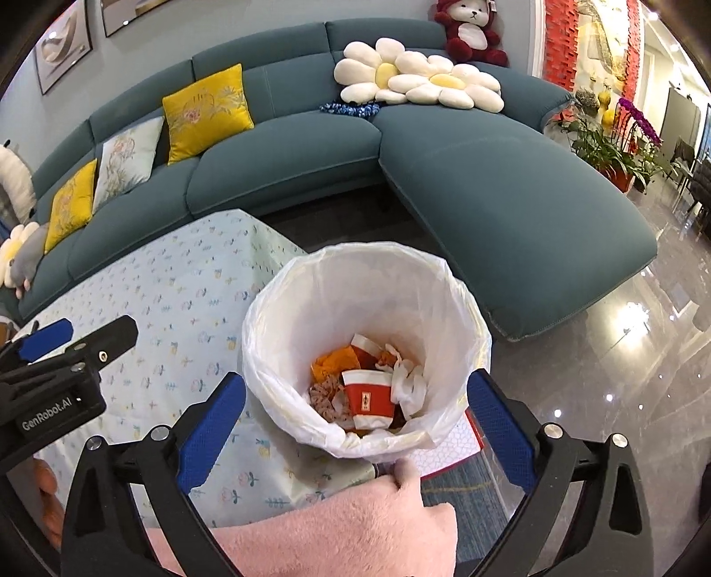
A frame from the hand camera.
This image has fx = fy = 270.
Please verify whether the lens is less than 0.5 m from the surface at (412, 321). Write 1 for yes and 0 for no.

1

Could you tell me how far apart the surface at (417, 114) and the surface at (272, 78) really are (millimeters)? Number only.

749

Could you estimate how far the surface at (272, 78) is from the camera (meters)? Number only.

0.963

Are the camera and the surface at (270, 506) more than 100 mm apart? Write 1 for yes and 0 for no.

1

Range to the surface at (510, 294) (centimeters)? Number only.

42.6

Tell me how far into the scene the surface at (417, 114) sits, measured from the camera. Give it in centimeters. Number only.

83.4

